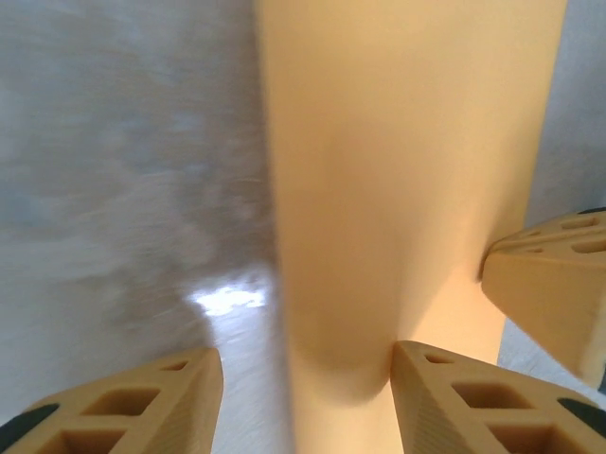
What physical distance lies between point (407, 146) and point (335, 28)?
3.0 centimetres

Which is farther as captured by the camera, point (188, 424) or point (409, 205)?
point (409, 205)

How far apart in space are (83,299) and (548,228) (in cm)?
13.5

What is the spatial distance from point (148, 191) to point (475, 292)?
102mm

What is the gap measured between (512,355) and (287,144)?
0.131 metres

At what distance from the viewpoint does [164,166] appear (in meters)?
0.076

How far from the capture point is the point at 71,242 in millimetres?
75

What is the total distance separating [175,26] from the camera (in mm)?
68

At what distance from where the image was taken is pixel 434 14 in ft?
0.256

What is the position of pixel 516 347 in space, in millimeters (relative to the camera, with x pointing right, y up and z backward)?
(87, -49, -147)

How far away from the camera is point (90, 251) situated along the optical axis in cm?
7.7

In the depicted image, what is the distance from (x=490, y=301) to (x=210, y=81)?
0.353 ft

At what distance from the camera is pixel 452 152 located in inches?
3.65

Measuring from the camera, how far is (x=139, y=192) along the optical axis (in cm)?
7.6

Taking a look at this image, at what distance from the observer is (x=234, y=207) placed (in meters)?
0.085

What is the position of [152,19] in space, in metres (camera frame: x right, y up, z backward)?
(-0.027, 0.037, -0.066)

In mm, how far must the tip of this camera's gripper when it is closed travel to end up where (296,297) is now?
16

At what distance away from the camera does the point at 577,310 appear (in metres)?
0.094

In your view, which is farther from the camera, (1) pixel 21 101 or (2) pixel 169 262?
(2) pixel 169 262

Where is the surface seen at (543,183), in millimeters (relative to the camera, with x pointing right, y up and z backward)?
(79, 13, -118)

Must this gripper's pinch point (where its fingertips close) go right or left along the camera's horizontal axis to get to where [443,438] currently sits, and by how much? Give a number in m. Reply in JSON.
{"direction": "right", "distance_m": 0.024}

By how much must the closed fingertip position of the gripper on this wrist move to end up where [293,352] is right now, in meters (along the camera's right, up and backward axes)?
(-0.003, -0.002, -0.010)

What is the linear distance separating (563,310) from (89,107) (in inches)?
4.78

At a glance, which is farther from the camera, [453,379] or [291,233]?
[291,233]

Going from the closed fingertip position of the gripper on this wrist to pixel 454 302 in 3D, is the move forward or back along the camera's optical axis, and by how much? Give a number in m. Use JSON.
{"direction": "forward", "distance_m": 0.017}
